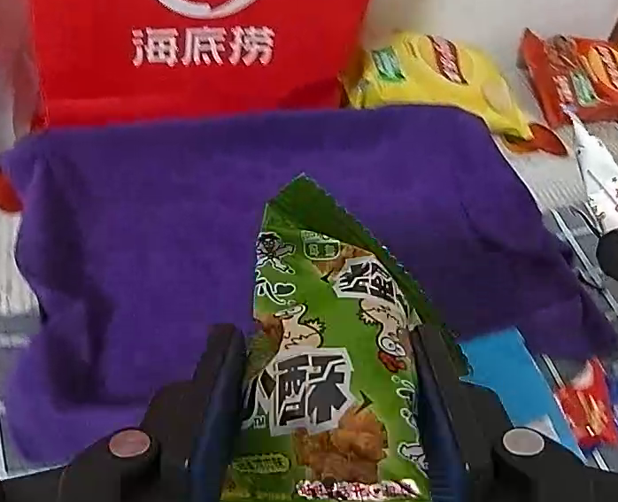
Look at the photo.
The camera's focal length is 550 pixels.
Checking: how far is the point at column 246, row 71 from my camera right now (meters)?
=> That's 0.364 meters.
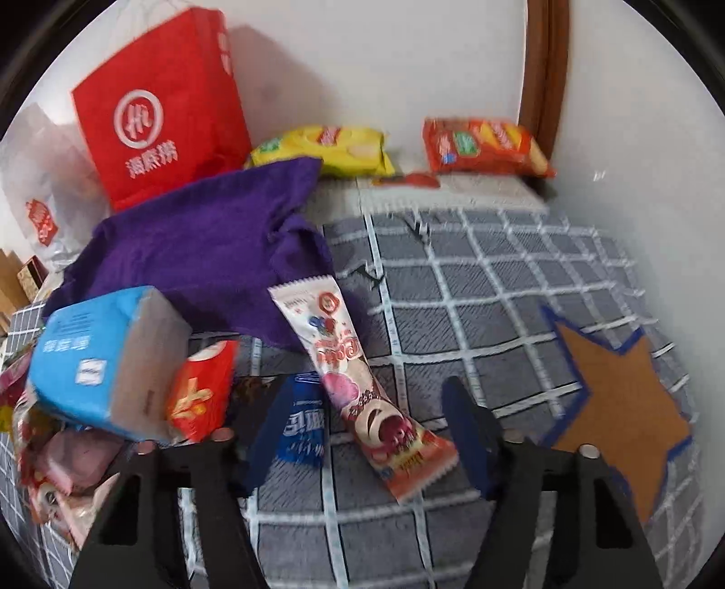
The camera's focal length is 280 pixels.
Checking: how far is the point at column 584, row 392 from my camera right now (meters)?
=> That's 0.126 meters.
